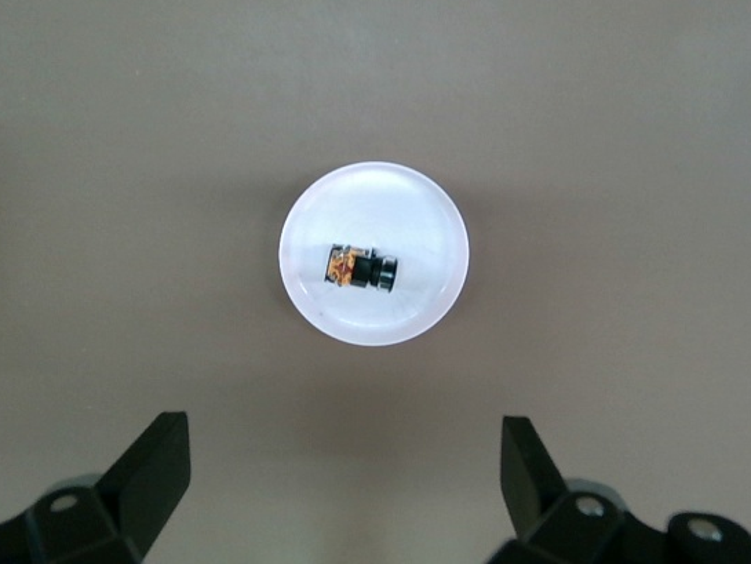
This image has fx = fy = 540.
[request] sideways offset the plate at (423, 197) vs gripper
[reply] right by 5.1 centimetres
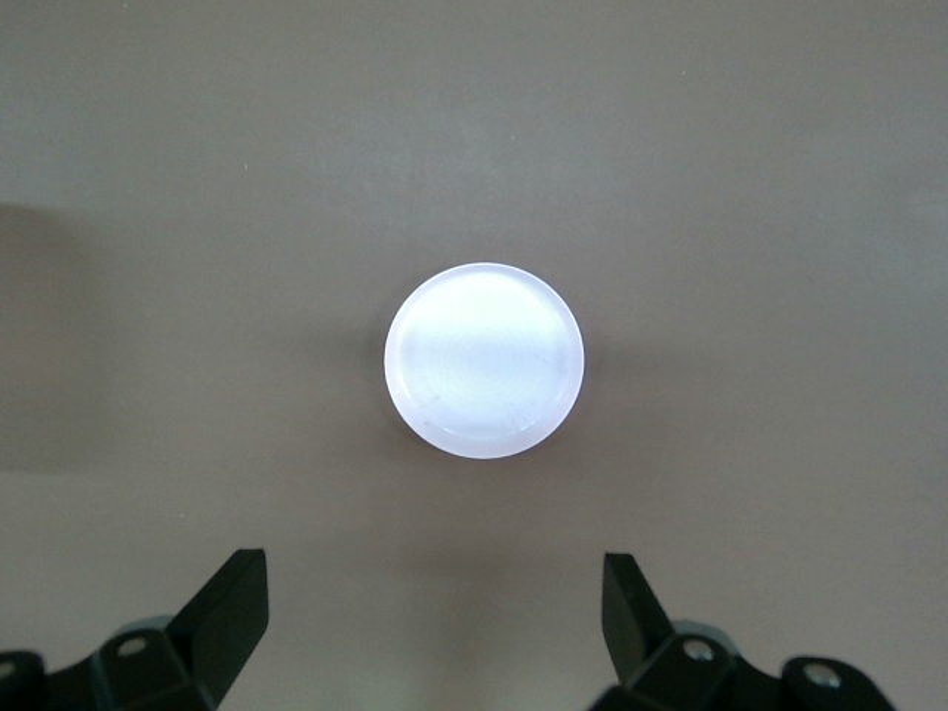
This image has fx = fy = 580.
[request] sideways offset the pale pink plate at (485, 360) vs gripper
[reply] right by 2.1 centimetres
